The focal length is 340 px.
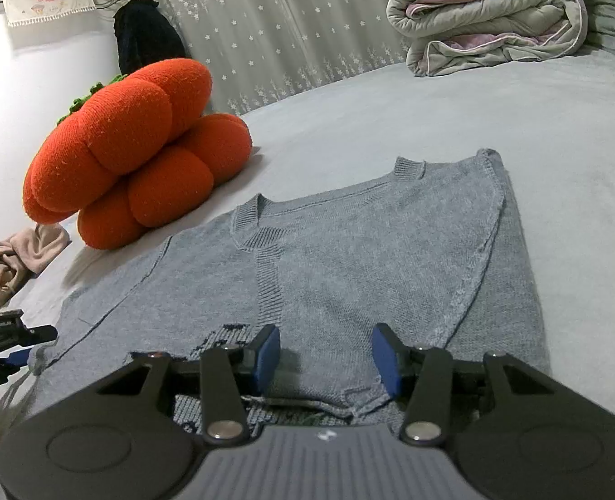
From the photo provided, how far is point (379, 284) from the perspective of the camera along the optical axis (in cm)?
15.3

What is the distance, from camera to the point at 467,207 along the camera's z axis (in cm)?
16.9

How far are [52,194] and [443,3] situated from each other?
804mm

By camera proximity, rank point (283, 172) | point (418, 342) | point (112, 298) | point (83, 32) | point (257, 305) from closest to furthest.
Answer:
point (418, 342), point (257, 305), point (112, 298), point (283, 172), point (83, 32)

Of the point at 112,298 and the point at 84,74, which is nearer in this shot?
the point at 112,298

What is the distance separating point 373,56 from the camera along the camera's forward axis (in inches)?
70.92

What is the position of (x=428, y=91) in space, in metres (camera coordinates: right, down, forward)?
(0.212, -0.283, 0.525)

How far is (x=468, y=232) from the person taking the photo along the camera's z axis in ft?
0.524

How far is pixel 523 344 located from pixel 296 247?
14.6 cm

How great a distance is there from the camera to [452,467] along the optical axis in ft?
0.145

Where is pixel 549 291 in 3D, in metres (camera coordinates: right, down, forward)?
(0.105, 0.018, 0.118)

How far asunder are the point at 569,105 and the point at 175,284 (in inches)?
17.09

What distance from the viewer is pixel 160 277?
0.269 metres

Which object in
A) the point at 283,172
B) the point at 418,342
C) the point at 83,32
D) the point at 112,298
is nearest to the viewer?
the point at 418,342

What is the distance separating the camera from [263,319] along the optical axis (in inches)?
6.55

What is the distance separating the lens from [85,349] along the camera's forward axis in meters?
0.215

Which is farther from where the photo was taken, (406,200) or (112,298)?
(112,298)

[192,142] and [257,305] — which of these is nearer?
[257,305]

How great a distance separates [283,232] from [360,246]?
0.072 metres

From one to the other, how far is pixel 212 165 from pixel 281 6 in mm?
1857

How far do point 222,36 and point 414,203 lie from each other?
2255mm

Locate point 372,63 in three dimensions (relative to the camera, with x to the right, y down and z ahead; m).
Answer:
(0.382, -1.146, 1.814)

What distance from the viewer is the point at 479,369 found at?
0.256 feet
